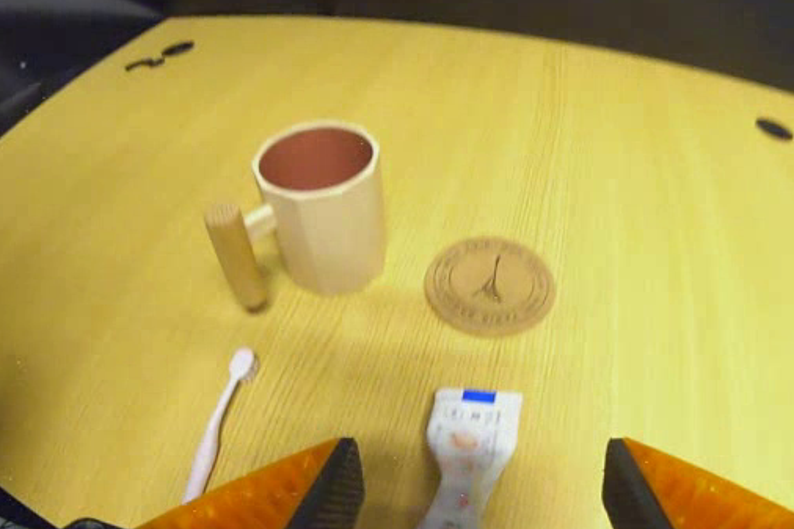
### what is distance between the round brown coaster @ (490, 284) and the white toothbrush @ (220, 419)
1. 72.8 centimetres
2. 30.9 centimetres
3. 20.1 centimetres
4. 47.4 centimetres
3

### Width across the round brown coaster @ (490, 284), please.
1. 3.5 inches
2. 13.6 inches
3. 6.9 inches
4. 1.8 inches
1

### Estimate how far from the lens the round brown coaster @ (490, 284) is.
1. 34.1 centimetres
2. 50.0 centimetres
1

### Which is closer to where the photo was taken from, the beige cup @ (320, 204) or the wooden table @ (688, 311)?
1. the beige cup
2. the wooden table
1

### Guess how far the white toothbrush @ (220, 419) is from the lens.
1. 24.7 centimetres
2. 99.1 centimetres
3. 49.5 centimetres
1

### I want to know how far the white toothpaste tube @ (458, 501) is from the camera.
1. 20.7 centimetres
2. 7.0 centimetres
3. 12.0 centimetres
1

